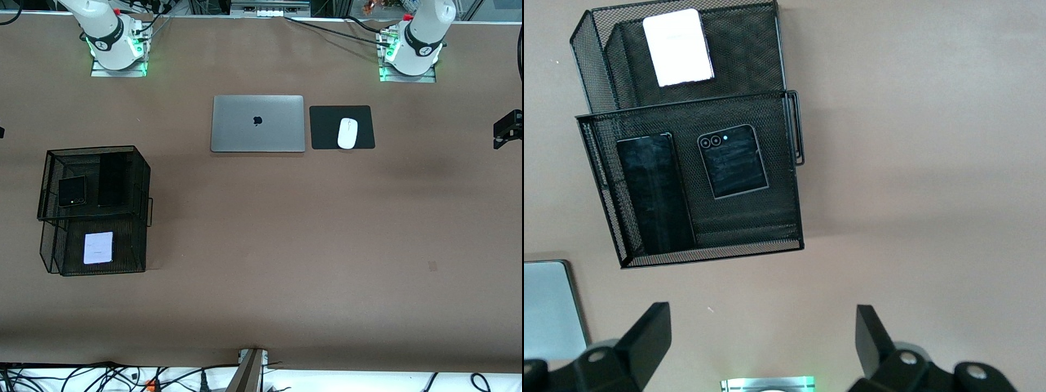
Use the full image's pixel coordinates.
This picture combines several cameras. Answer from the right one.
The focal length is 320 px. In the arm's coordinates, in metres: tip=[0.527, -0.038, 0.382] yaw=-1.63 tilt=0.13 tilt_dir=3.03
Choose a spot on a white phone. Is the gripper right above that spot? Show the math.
White phone: at (680, 45)
Going straight down, the gripper lands at: (779, 178)
Offset right in the image ≈ -0.124 m
Offset up in the image ≈ 0.191 m
Image right, in the arm's axes = (cos(yaw), sin(yaw)) = (cos(-1.63), sin(-1.63)) = (-0.059, -0.998)
Image up, in the arm's axes = (-sin(yaw), cos(yaw)) = (0.998, -0.059)
Move = offset right · image right + offset up · image up = -0.124 · (-0.059, -0.998) + 0.191 · (0.998, -0.059) = (0.198, 0.112) m
New position = tip + move = (0.527, -0.038) + (0.198, 0.112) = (0.725, 0.074) m
Length of the move = √(0.198² + 0.112²) = 0.227 m
Lined up (within 0.02 m)? 0.227 ≥ 0.02, so no
